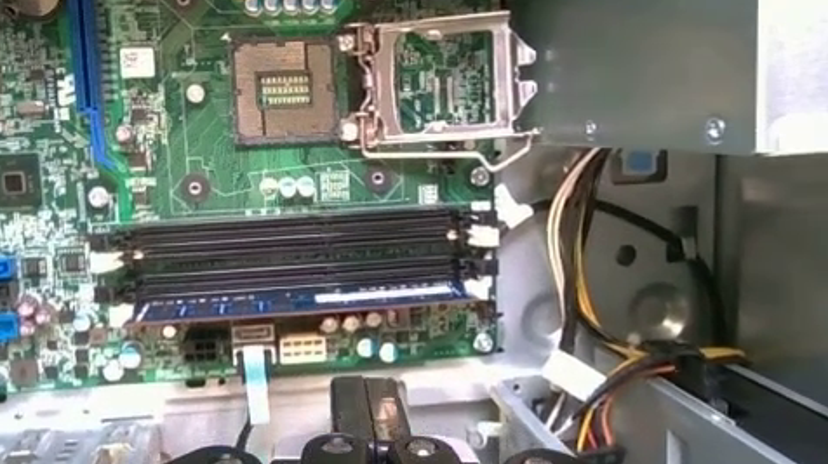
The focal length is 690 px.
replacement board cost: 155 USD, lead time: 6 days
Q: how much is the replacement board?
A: 155 USD
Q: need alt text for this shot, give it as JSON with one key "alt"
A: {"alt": "Inside of an open desktop computer, with a green motherboard, memory slots and bundled cables, and a black gripper at the bottom edge"}
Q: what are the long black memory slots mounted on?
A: the green motherboard
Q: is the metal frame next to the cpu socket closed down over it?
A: No, the frame is swung open to the side of the socket.
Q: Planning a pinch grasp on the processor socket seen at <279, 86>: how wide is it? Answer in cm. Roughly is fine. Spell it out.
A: four centimetres
